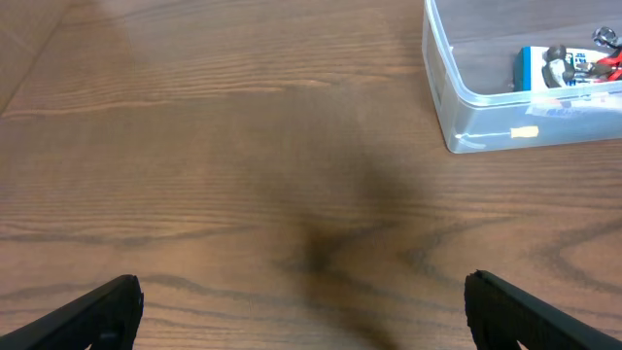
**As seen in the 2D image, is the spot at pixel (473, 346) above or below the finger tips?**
below

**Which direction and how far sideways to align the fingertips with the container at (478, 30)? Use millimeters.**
201 to the right

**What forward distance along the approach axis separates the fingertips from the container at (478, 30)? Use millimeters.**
350

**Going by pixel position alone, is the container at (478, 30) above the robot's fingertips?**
yes

